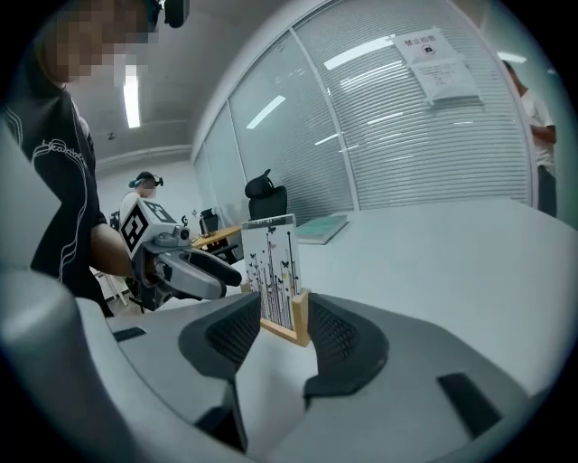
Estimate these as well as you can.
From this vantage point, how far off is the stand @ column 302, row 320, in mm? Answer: about 124mm
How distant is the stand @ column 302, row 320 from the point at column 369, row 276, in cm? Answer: about 15.9cm
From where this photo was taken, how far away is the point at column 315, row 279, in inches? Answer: about 10.1in
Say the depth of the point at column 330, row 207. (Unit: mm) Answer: about 910mm
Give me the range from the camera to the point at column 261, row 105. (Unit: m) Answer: about 0.987m
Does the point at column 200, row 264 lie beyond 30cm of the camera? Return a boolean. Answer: false
